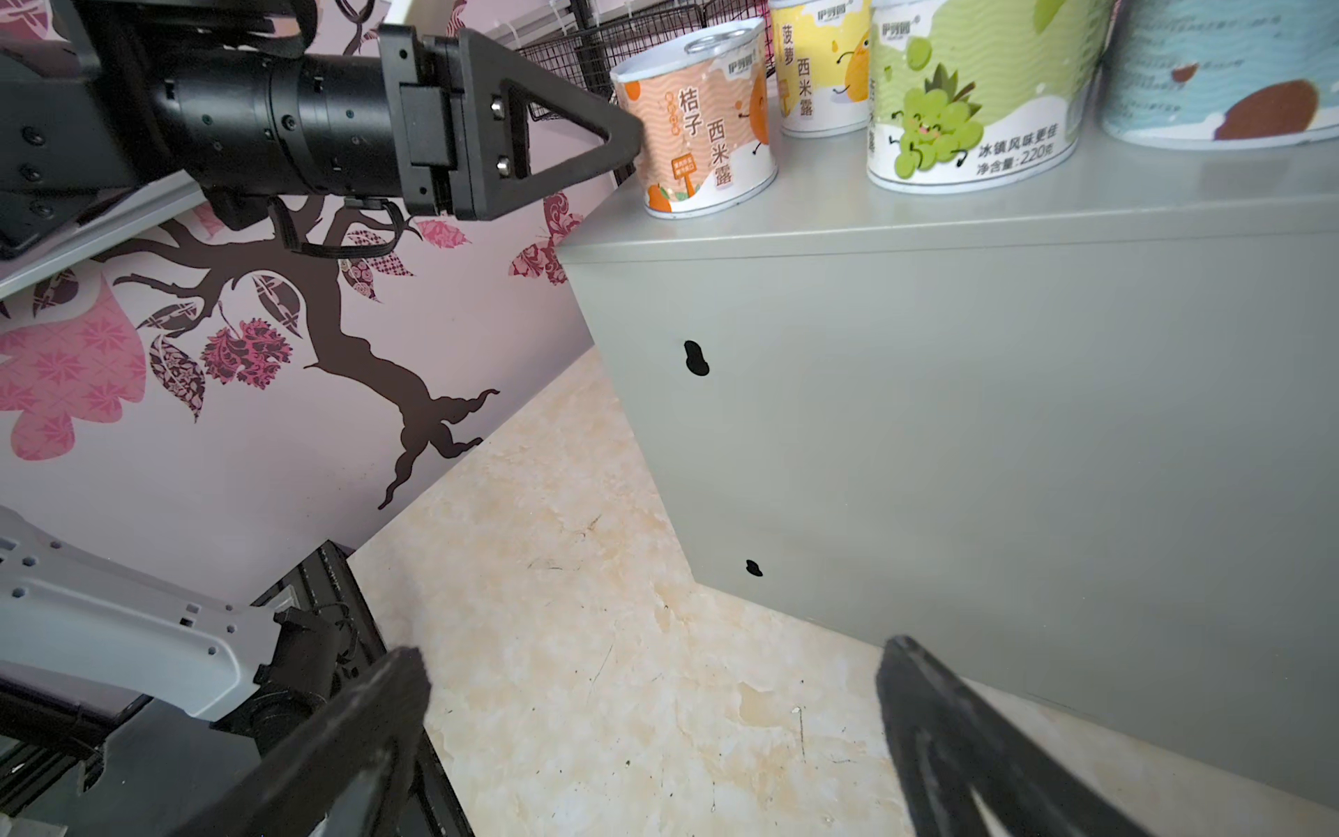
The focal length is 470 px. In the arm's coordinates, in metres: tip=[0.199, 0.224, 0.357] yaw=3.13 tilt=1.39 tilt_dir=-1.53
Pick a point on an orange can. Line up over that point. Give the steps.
Orange can: at (697, 132)
Where the gripper would land: below the picture
Gap right in the picture ~ 0.040 m
Gap up in the picture ~ 0.188 m
Picture right, in the arm's axes = (cos(yaw), sin(yaw)) = (cos(3.13), sin(3.13)) = (-1.000, 0.012)
Picture up, in the arm's axes = (-sin(yaw), cos(yaw)) = (-0.012, -1.000)
Move = gap right * picture right + gap up * picture up = 0.040 * (-1.000, 0.012) + 0.188 * (-0.012, -1.000) = (-0.042, -0.188) m
Target = tip + move = (0.199, 0.224) + (-0.042, -0.188) = (0.157, 0.036) m
Distance to move = sqrt((-0.042)**2 + (-0.188)**2) = 0.193 m
Lined up before moving (within 0.02 m)? 0.193 >= 0.02, so no
